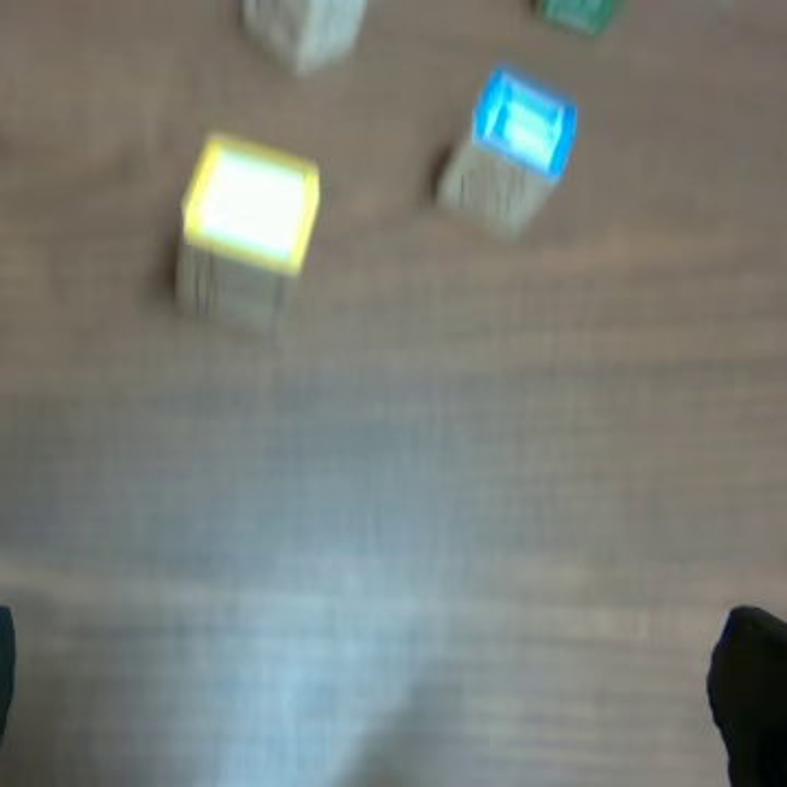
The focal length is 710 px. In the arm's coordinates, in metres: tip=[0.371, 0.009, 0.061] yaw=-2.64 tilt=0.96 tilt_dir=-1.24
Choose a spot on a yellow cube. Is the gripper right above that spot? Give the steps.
Yellow cube: pixel (252, 195)
Where the gripper would land: (253, 692)
Offset right in the picture ~ -0.012 m
Offset up in the picture ~ 0.111 m
Picture right, in the arm's axes = (cos(yaw), sin(yaw)) = (cos(-2.64), sin(-2.64)) = (-0.877, -0.481)
Picture up, in the arm's axes = (-sin(yaw), cos(yaw)) = (0.481, -0.877)
Move = offset right * picture right + offset up * picture up = -0.012 * (-0.877, -0.481) + 0.111 * (0.481, -0.877) = (0.064, -0.092) m
Goal = tip + move = (0.371, 0.009) + (0.064, -0.092) = (0.435, -0.083) m
Length of the move = sqrt(0.064**2 + (-0.092)**2) = 0.112 m
Lined up (within 0.02 m)? 0.112 >= 0.02, so no
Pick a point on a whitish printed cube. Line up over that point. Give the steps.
Whitish printed cube: pixel (503, 171)
Where the gripper would land: (253, 692)
Offset right in the picture ~ 0.063 m
Offset up in the picture ~ 0.147 m
Picture right, in the arm's axes = (cos(yaw), sin(yaw)) = (cos(-2.64), sin(-2.64)) = (-0.877, -0.481)
Picture up, in the arm's axes = (-sin(yaw), cos(yaw)) = (0.481, -0.877)
Move = offset right * picture right + offset up * picture up = 0.063 * (-0.877, -0.481) + 0.147 * (0.481, -0.877) = (0.015, -0.159) m
Goal = tip + move = (0.371, 0.009) + (0.015, -0.159) = (0.386, -0.150) m
Length of the move = sqrt(0.015**2 + (-0.159)**2) = 0.160 m
Lined up already (within 0.02 m)? 0.160 >= 0.02, so no
